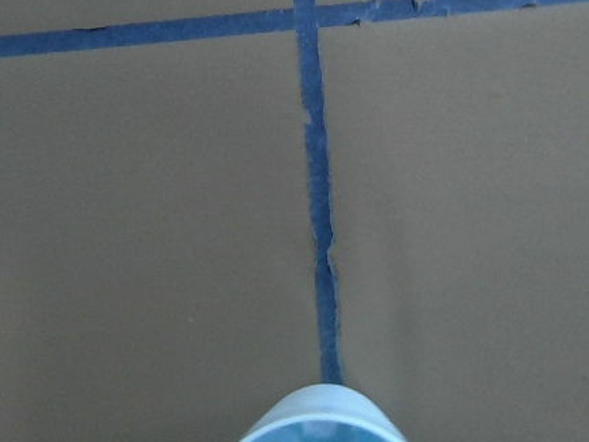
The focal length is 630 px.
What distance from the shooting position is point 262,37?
27.4 centimetres

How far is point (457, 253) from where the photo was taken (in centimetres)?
26.9

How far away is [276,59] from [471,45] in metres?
0.085

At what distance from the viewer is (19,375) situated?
10.96 inches

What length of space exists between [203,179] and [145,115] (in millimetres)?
39

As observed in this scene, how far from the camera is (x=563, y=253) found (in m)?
0.266

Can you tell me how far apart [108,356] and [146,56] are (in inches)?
5.18

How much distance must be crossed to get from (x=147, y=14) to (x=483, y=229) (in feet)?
0.574

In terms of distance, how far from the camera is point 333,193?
0.272 metres

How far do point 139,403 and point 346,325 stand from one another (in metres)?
0.094

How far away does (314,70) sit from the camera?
273 millimetres

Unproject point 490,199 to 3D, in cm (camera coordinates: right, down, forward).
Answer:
(8.4, -0.9, 26.8)

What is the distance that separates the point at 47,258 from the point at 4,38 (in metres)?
0.100

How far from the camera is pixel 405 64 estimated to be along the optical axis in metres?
0.271

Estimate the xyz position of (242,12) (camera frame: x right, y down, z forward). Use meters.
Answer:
(-0.023, -0.092, 0.275)

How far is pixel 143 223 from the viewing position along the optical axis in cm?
27.6

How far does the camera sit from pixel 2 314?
27.9cm

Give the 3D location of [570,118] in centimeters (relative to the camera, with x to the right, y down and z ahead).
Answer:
(11.9, -4.4, 26.7)
